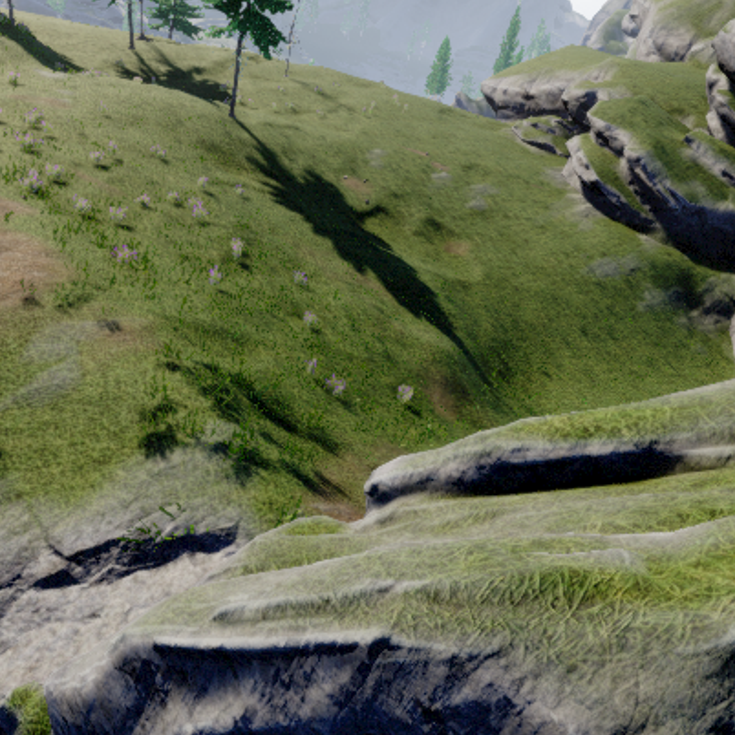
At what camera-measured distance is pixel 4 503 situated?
1185 centimetres

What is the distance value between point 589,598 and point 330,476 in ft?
36.2

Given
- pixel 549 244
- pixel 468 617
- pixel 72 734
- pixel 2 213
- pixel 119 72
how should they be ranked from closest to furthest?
pixel 468 617 → pixel 72 734 → pixel 2 213 → pixel 549 244 → pixel 119 72

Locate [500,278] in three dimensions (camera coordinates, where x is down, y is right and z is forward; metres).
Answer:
(-5.13, 7.65, 32.50)

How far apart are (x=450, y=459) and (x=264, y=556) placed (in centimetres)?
224

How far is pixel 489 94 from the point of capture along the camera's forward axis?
58.6m

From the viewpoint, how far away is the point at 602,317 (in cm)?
3179

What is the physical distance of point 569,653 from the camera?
10.9 ft

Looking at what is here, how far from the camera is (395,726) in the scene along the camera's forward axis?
401 cm

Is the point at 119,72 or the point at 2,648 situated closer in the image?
the point at 2,648

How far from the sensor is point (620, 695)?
3137 mm

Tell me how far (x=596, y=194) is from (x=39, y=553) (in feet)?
122

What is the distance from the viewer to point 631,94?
43830 millimetres

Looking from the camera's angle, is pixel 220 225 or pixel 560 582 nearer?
pixel 560 582

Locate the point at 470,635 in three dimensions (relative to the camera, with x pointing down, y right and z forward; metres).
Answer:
(1.62, 0.65, 3.70)

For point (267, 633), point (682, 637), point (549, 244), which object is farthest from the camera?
point (549, 244)

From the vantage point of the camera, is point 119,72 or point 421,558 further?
point 119,72

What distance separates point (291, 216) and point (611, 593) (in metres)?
28.4

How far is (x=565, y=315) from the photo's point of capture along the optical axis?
31.5 metres

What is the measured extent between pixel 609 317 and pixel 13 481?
28805mm

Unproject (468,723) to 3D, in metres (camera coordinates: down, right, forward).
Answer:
(2.11, 0.63, 3.68)

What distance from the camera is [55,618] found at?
33.2 ft

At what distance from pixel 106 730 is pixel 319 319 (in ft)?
56.7
